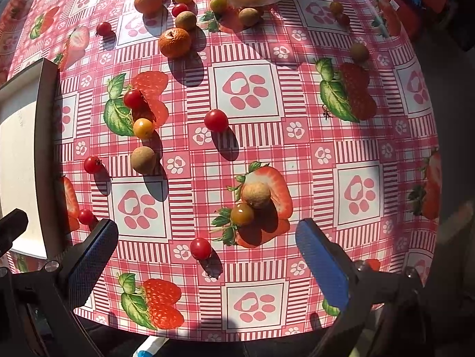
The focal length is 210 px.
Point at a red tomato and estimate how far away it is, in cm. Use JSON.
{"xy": [215, 120], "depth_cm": 19.9}
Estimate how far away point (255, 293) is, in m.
0.199
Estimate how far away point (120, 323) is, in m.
0.210
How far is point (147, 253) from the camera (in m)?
0.217
